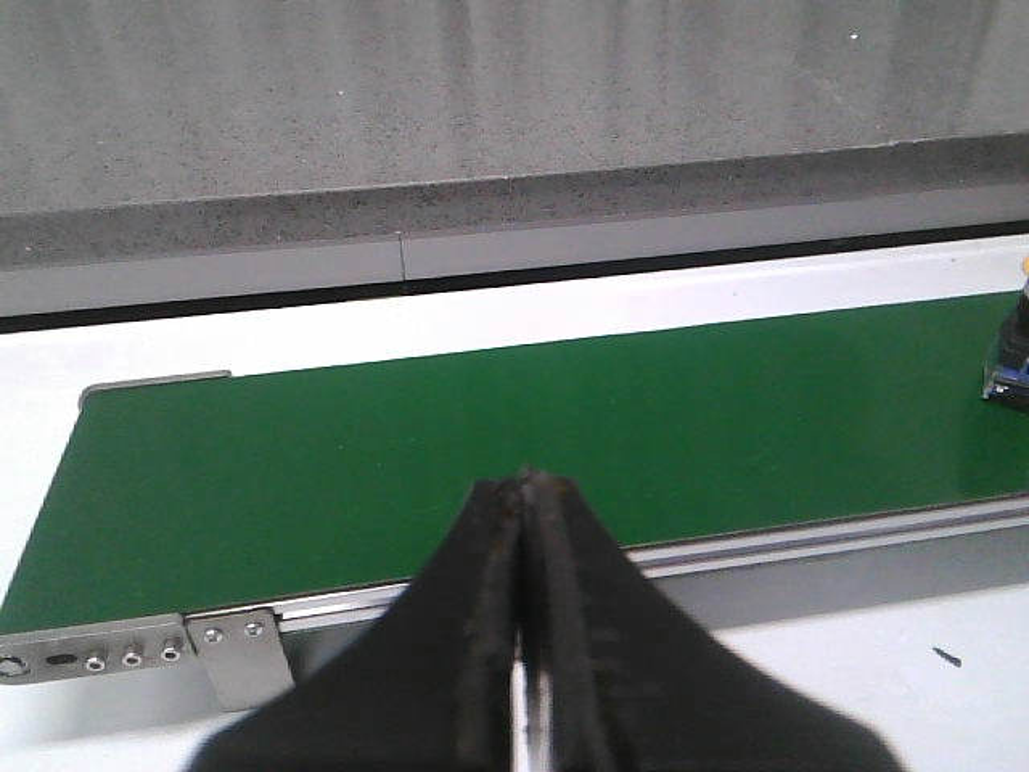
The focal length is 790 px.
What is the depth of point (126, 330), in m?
0.585
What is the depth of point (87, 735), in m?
0.348
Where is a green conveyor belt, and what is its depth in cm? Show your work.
Pixel: (204, 494)
Endpoints: (43, 514), (980, 399)
Span in pixels = √((980 − 43)² + (514 − 399)²) = 944 px
Physical span ≈ 45.6 cm
Depth = focal length × physical span / span in pixels = 790 × 45.6 / 944 = 38.2 cm
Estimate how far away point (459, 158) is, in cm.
58.8
